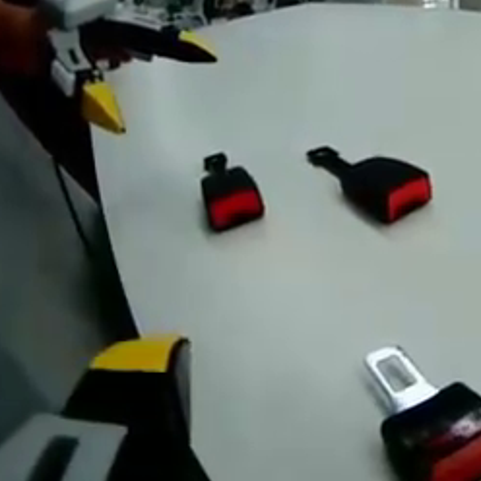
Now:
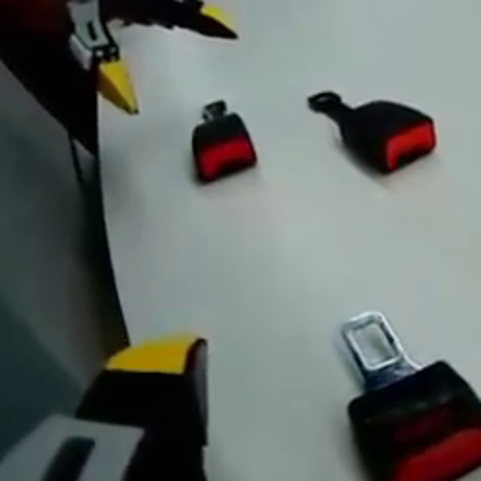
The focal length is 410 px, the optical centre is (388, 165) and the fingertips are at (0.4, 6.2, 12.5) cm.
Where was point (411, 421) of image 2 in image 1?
[436, 434]
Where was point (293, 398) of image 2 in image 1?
[324, 424]
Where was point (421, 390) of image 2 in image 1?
[442, 407]
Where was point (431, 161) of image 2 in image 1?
[428, 212]
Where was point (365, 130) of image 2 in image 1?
[365, 184]
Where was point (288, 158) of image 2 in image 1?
[293, 209]
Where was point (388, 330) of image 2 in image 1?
[407, 360]
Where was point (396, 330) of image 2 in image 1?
[412, 360]
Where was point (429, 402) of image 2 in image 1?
[450, 417]
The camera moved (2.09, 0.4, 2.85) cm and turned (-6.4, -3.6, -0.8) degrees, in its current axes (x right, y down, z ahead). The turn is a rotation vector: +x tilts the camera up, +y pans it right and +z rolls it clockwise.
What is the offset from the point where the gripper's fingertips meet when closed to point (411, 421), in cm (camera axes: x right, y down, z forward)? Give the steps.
Match in image 1: (436, 434)
Lens distortion: too large to triangulate
Depth by eye ≈ 12.7 cm
Right of the camera ≈ 0.9 cm
Down from the camera ≈ 9.2 cm
From the fingertips = (right, down, depth) - fingertips = (0.9, 9.2, 12.7) - (0.4, 6.2, 12.5) = (0.5, 3.0, 0.2) cm
Would the fingertips close on that exact spot? no
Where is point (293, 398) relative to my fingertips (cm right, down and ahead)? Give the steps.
Match in image 1: (324, 424)
Lens distortion: significant, but it mostly cancels in the depth
Without the rotation = (324, 424) rotated by (6.4, 3.6, 0.8) degrees = (350, 362)
Parallax in x = 350 - 293 = 57 px
Pixels from centre = 350 - 388 = -38 px
Depth = (focal length × move right - pixels from centre × move ahead) / parallax = (410 × 2.09 - (-38) × 2.85) / 57 = (856.9 - (-108.3)) / 57 = 965.2 / 57 = 16.9 cm
Right of the camera ≈ -4.5 cm
Down from the camera ≈ 11.1 cm
From the fingertips = (right, down, depth) - fingertips = (-4.5, 11.1, 16.9) - (0.4, 6.2, 12.5) = (-4.9, 4.9, 4.4) cm
Would the fingertips close on that exact spot? no
